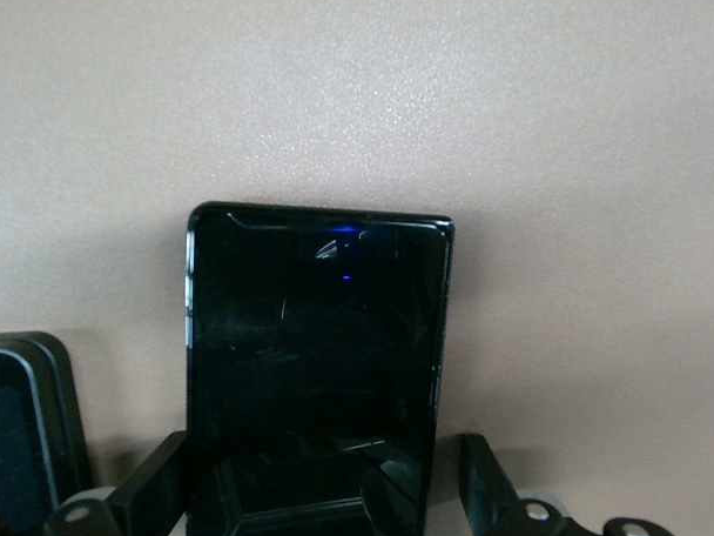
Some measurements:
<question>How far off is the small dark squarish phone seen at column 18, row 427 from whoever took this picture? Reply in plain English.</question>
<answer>The range from the camera to the small dark squarish phone seen at column 18, row 427 is 12 cm.</answer>
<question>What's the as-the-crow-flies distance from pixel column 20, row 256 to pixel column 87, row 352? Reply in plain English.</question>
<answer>The 3D distance between pixel column 20, row 256 and pixel column 87, row 352 comes to 3 cm.</answer>
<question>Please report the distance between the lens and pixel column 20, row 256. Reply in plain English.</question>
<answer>The estimated depth of pixel column 20, row 256 from the camera is 13 cm.</answer>
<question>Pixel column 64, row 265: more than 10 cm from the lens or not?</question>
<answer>yes</answer>
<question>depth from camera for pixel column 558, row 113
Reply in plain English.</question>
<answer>Measured from the camera, pixel column 558, row 113 is 12 cm away.</answer>
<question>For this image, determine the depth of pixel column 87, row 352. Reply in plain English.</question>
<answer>The camera is separated from pixel column 87, row 352 by 13 cm.</answer>
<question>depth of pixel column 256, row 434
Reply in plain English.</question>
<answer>The distance from the camera to pixel column 256, row 434 is 12 cm.</answer>
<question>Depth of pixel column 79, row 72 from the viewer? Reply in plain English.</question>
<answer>The z-distance from the camera to pixel column 79, row 72 is 12 cm.</answer>
